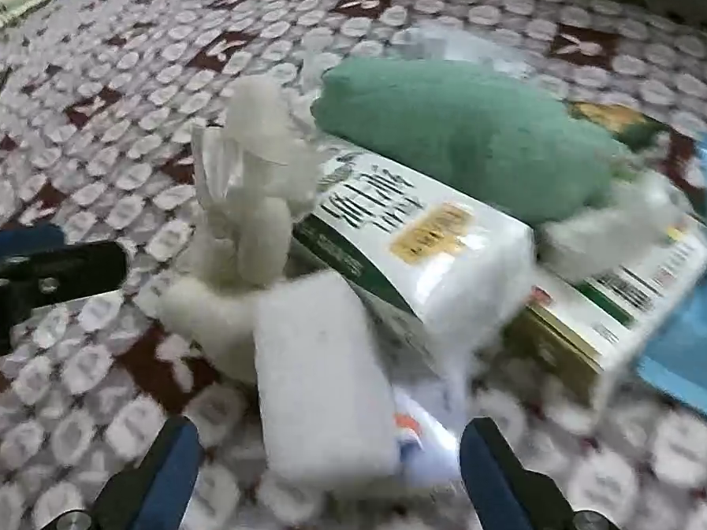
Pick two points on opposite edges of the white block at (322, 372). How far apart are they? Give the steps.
Actual span ~ 5.9 cm
Edges: (311, 275), (336, 487)
Span in the image = sqrt((336 - 311)**2 + (487 - 275)**2) = 213 px
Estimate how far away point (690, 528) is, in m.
0.11
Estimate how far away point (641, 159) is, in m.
0.21
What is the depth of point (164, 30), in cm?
46.7
